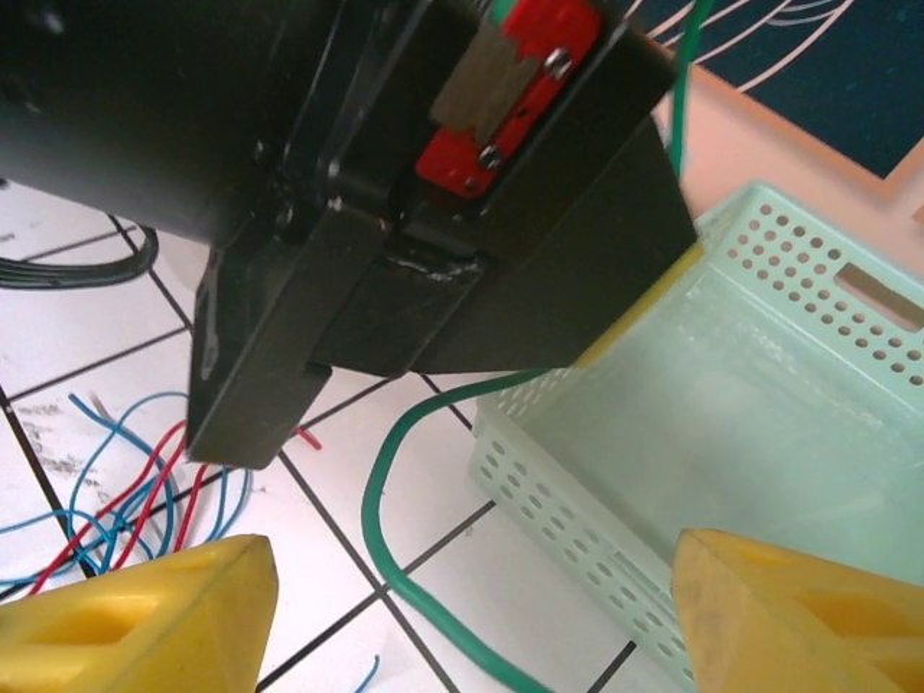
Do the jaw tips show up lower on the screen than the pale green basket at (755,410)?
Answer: yes
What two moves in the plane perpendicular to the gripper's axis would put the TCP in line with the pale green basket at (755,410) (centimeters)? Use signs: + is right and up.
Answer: (20.4, -14.2)
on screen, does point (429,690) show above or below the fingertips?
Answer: below
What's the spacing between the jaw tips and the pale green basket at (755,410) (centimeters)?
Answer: 36.8
